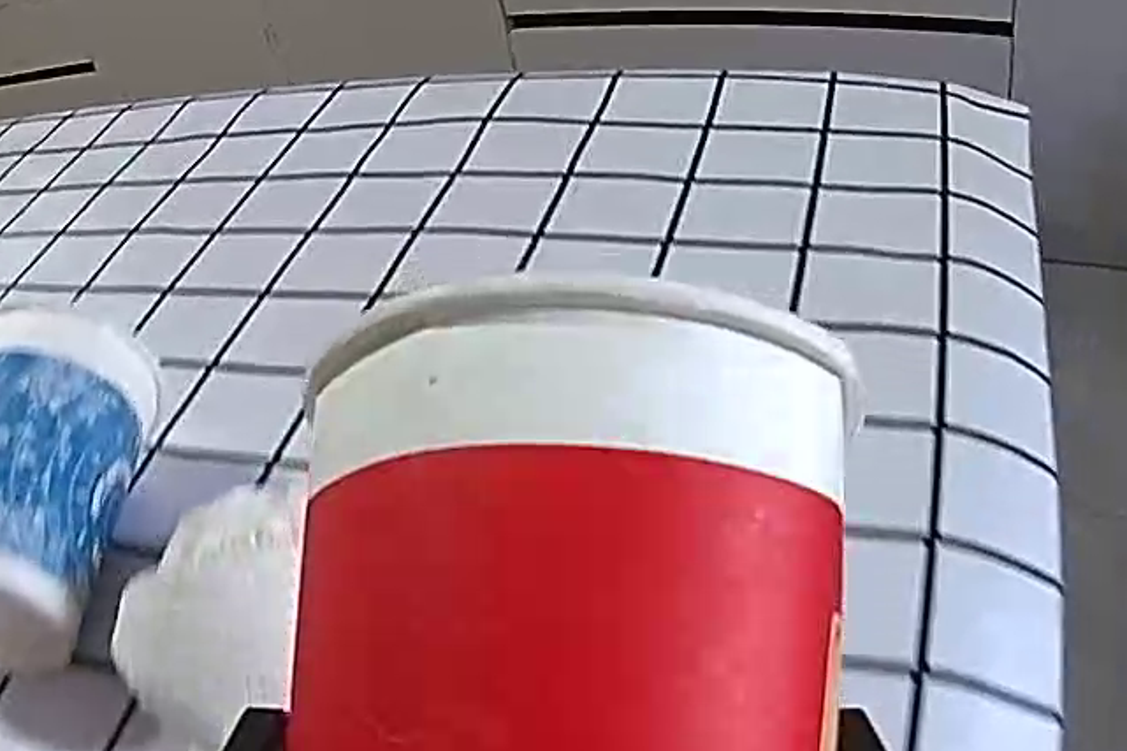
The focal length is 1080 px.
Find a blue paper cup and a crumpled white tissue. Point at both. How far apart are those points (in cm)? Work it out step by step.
Blue paper cup: pixel (29, 481), depth ≈ 24.3 cm
Crumpled white tissue: pixel (213, 595), depth ≈ 22.2 cm
Difference in the image plane ≈ 6.0 cm
Depth difference = 24.3 - 22.2 = 2.1 cm
Straight-line distance = √(difference in the image plane² + depth difference²) = √(6.0² + 2.1²) = 6.4 cm
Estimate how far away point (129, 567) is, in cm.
28.5
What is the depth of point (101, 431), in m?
0.265
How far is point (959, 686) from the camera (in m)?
0.221
